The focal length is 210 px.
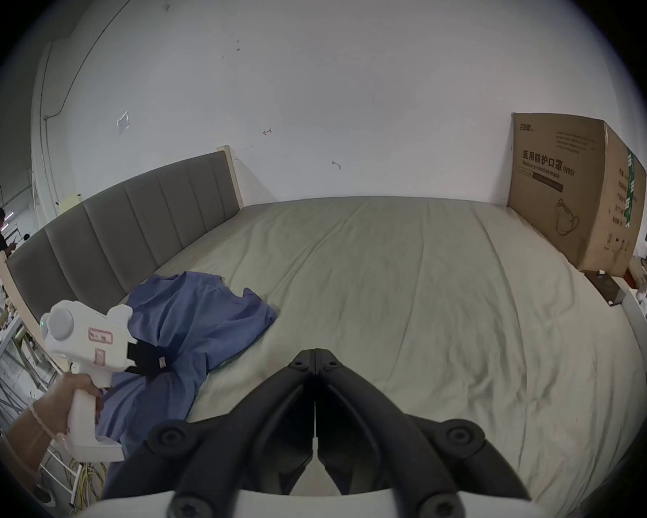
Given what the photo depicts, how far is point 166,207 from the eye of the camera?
24.85 inches

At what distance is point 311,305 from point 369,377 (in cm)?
17.2

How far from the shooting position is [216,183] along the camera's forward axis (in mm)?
892

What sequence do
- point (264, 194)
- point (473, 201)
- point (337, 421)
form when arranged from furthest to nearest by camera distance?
point (264, 194), point (473, 201), point (337, 421)

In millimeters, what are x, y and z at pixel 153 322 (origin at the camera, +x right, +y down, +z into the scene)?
(-388, 142, 354)

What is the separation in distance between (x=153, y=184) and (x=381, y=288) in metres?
0.822

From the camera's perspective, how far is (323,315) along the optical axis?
0.349 metres

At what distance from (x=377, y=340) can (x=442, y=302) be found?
0.150 m

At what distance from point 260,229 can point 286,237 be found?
159mm

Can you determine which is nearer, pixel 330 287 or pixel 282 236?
pixel 330 287

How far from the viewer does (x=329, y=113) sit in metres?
0.807

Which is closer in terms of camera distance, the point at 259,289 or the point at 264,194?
the point at 259,289

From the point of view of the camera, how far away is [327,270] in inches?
18.28

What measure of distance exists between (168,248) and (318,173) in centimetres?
75.6

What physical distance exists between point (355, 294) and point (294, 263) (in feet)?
0.623

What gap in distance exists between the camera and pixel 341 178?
3.164 ft

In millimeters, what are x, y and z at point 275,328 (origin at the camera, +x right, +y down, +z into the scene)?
(-82, 118, 334)

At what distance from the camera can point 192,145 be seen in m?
0.995

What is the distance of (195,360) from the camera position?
0.275 meters

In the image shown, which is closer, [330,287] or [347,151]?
[330,287]

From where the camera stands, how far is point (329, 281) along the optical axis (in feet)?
1.412

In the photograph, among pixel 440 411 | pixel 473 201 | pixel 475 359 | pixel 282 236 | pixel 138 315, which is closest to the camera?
pixel 440 411

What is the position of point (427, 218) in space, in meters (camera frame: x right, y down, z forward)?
(0.361, -0.140, 0.659)
